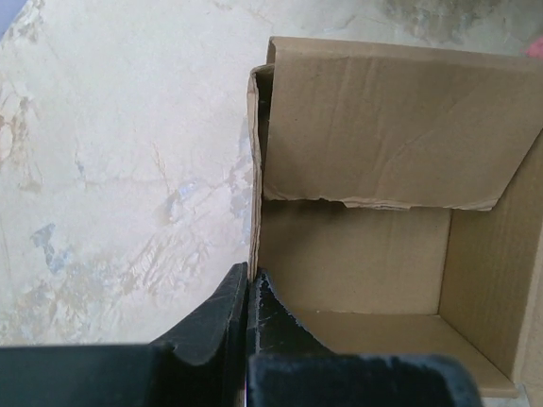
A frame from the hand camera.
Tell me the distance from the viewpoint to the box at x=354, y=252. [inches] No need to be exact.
7 in
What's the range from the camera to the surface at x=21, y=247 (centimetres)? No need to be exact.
39 cm
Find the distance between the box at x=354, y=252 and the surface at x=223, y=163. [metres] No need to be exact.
0.19 m
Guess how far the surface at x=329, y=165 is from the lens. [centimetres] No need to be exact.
14 cm
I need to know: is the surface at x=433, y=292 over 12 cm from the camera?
yes
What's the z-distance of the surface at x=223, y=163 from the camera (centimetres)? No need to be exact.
34 cm
